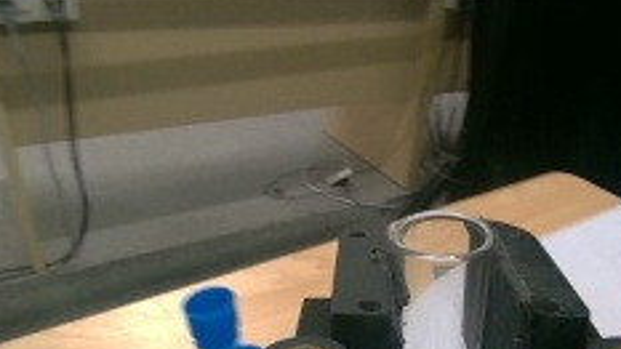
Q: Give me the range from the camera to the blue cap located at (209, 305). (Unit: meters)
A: Approximately 0.177 m.
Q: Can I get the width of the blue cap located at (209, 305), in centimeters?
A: Approximately 1.4 cm.
